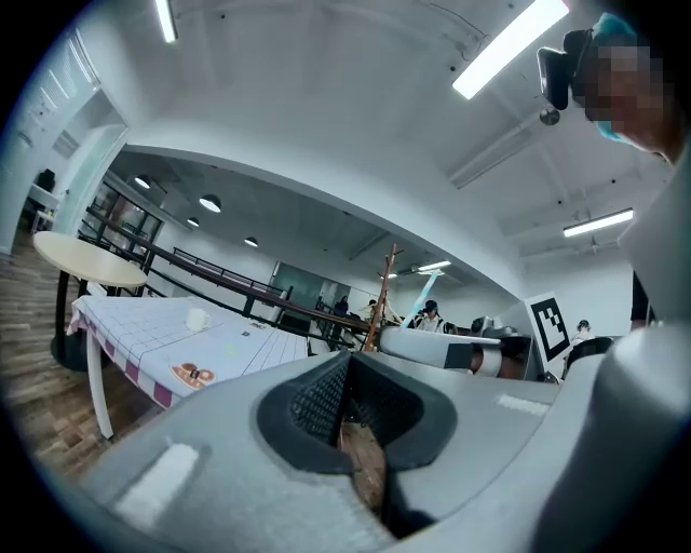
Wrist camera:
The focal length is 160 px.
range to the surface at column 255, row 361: 2 feet.
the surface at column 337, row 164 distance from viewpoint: 5 feet.
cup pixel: column 198, row 320
